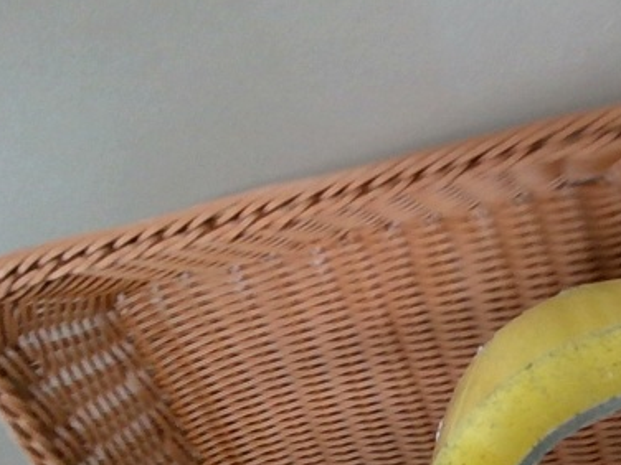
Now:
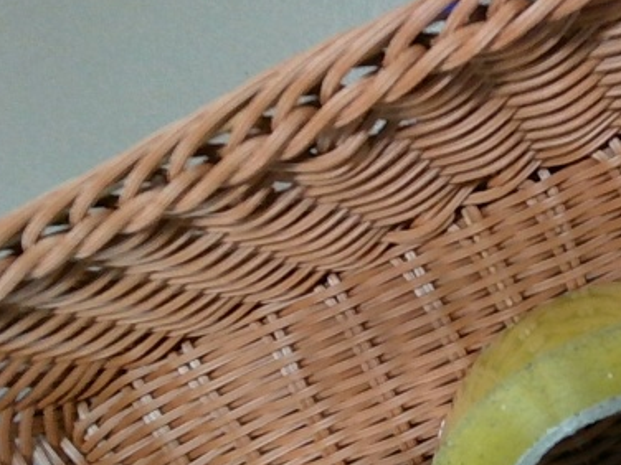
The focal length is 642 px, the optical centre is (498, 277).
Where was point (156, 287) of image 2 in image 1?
[174, 257]
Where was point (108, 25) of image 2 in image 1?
[151, 88]
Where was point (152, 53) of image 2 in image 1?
[177, 110]
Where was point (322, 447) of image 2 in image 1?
[257, 340]
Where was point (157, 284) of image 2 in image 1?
[175, 257]
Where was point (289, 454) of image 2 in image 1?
[238, 341]
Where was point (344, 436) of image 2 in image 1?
[269, 337]
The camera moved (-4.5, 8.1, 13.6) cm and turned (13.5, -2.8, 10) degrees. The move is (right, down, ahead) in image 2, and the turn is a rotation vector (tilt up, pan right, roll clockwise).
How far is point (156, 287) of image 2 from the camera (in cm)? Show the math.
Same point in image 1: (174, 257)
Lens distortion: small
Without the rotation = (174, 257) rotated by (-13.5, 2.8, -10) degrees = (218, 463)
Parallax in y = 463 − 287 = 176 px
Pixels from centre = 463 − 277 = 186 px
Depth = (focal length × move down − pixels from centre × move ahead) ÷ parallax = (642 × 8.1 − 186 × 13.6) ÷ 176 = (5200.2 − 2529.6) ÷ 176 = 2670.6 ÷ 176 = 15.2 cm
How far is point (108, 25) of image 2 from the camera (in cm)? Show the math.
Same point in image 1: (151, 88)
Lens distortion: small
Without the rotation = (151, 88) rotated by (-13.5, 2.8, -10) degrees = (187, 303)
Parallax in y = 303 − 25 = 278 px
Pixels from centre = 303 − 277 = 26 px
Depth = (focal length × move down − pixels from centre × move ahead) ÷ parallax = (642 × 8.1 − 26 × 13.6) ÷ 278 = (5200.2 − 353.6) ÷ 278 = 4846.6 ÷ 278 = 17.4 cm
